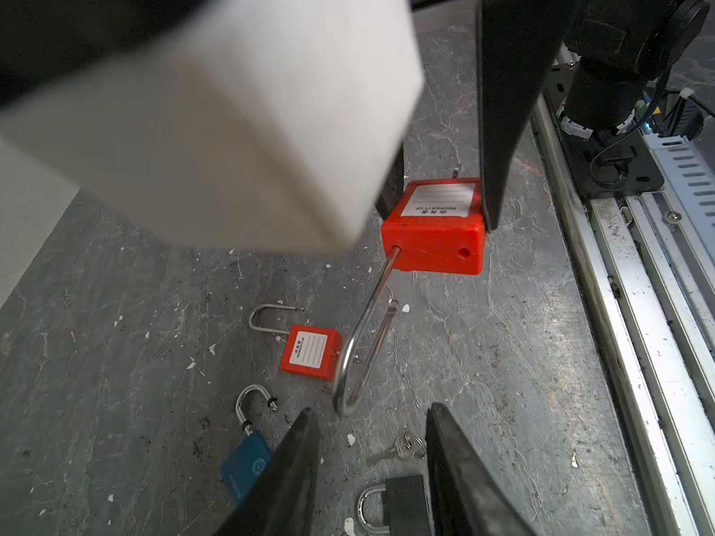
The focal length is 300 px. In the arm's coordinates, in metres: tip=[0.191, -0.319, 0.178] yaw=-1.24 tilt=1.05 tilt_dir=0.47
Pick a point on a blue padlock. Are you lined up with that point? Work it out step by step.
Blue padlock: pixel (242, 467)
Spot straight below the gripper: (420, 445)
Gap right in the image ≈ -0.140 m
Gap up in the image ≈ -0.012 m
Image right, in the arm's axes = (cos(yaw), sin(yaw)) = (cos(-1.24), sin(-1.24)) = (0.325, -0.946)
Image up, in the arm's axes = (-sin(yaw), cos(yaw)) = (0.946, 0.325)
Move = gap right × image right + gap up × image up = -0.140 × (0.325, -0.946) + (-0.012) × (0.946, 0.325) = (-0.057, 0.129) m
Goal = tip + move = (0.191, -0.319) + (-0.057, 0.129) = (0.134, -0.190) m
Length of the move = √((-0.057)² + 0.129²) = 0.141 m
Lined up (within 0.02 m)? 0.141 ≥ 0.02, so no
